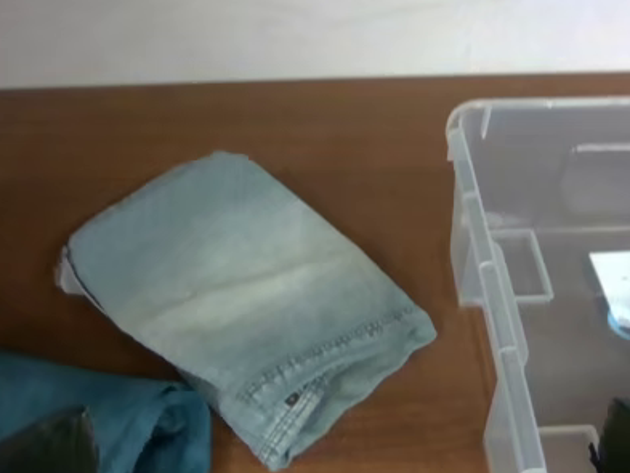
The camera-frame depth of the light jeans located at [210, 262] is 39.6 centimeters.
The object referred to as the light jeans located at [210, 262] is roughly 24.4 centimeters long.
